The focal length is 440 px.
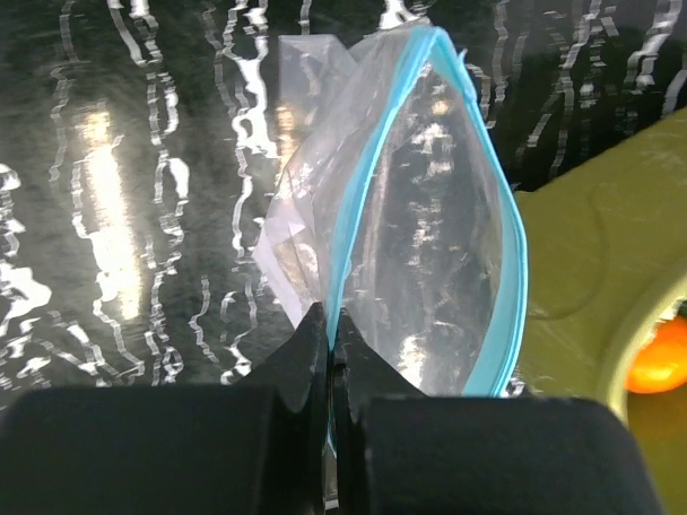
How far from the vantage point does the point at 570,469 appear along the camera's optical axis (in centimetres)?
3.1

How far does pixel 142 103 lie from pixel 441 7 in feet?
0.66

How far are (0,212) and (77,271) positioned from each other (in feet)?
0.18

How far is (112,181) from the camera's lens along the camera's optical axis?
27.8cm

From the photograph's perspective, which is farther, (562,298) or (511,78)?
(511,78)

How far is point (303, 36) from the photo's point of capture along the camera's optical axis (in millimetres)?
274

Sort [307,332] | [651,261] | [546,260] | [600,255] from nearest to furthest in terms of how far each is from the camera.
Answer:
[307,332]
[651,261]
[600,255]
[546,260]

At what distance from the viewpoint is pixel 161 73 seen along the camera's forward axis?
260mm

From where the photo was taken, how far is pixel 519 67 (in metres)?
0.33

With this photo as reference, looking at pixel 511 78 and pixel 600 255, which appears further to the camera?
pixel 511 78

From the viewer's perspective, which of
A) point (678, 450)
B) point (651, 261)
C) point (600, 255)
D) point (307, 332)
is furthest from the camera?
point (678, 450)

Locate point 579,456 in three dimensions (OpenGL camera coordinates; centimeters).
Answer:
(1.7, -1.4, -3.2)

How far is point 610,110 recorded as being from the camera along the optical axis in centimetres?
36.6

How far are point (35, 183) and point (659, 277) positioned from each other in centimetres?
36.1

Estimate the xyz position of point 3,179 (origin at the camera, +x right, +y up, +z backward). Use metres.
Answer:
(-0.204, 0.047, -0.259)

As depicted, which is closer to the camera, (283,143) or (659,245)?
(659,245)

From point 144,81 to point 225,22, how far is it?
60mm

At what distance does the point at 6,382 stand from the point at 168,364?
11.2 centimetres

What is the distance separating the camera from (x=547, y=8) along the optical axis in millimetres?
311

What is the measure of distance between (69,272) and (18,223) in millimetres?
43

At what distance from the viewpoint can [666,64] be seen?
36.2 centimetres

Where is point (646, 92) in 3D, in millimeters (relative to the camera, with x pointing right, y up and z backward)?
(255, 139, -369)

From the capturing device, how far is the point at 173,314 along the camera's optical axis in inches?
13.04
